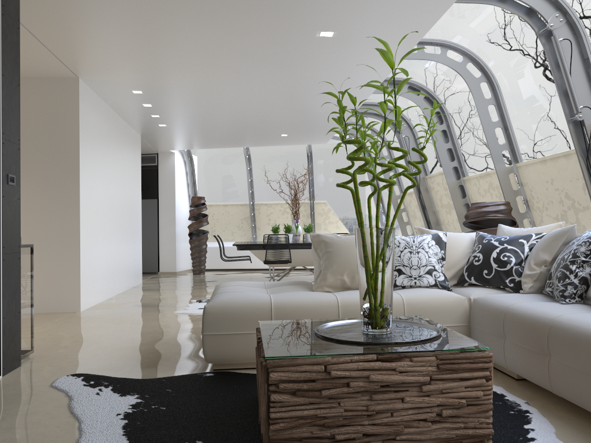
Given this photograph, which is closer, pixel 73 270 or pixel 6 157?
pixel 6 157

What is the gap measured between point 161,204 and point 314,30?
813 cm

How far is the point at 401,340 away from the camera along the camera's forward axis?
233 centimetres

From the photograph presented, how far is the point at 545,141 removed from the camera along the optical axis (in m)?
5.72

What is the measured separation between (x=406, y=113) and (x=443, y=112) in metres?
1.30

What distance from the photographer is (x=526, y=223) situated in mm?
6507

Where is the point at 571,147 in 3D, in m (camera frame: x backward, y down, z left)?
(-5.33, -0.77, -2.87)

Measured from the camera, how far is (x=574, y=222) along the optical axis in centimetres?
556

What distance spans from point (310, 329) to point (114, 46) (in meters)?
4.09

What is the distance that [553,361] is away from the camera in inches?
103

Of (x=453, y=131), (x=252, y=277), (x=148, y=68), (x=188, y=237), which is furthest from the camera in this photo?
(x=188, y=237)

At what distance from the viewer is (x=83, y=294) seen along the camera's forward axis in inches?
252

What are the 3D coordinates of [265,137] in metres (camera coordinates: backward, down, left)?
(-10.50, -1.72, 0.61)

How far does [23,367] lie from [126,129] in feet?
19.7

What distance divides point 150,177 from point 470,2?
9177mm

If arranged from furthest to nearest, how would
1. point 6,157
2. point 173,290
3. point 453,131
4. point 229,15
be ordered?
1. point 173,290
2. point 453,131
3. point 229,15
4. point 6,157

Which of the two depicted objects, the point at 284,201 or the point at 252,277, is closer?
the point at 252,277

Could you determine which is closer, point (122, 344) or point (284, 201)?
point (122, 344)

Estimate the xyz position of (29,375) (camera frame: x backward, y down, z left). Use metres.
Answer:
(-3.41, 1.03, 1.77)

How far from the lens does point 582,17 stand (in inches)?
182

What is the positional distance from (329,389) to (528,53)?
4864 mm

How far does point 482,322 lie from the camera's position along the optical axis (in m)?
3.37

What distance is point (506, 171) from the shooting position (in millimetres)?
6345
